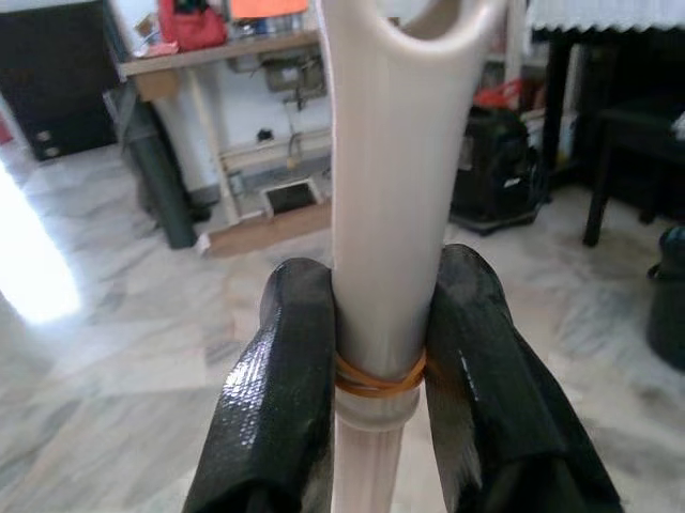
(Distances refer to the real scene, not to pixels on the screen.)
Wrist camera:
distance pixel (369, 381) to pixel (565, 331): 118.3 centimetres
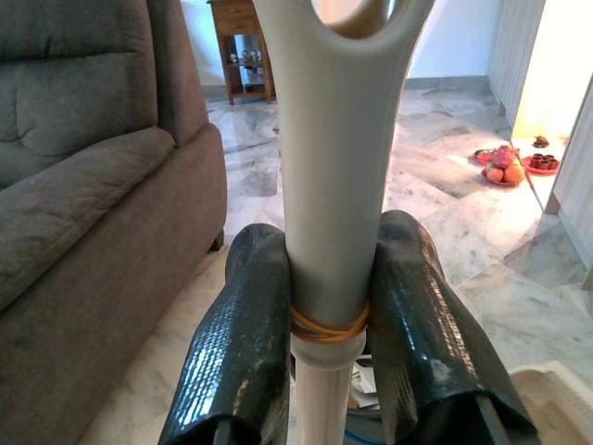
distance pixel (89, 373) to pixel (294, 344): 87.4 centimetres
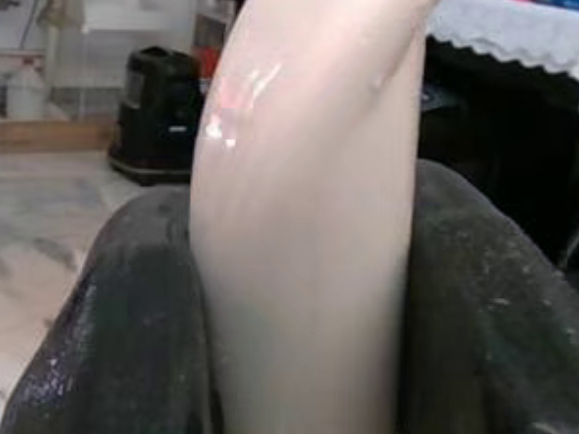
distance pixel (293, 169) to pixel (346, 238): 0.8 centimetres
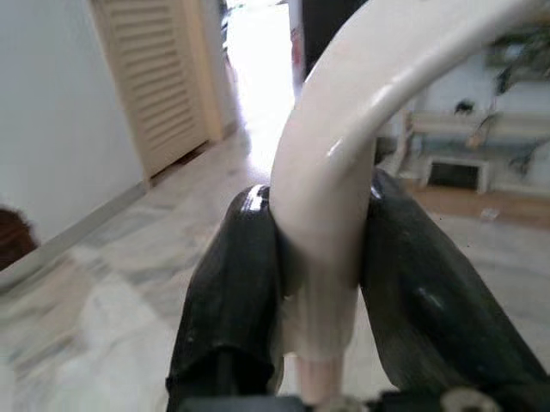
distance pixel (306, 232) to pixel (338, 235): 0.6 centimetres
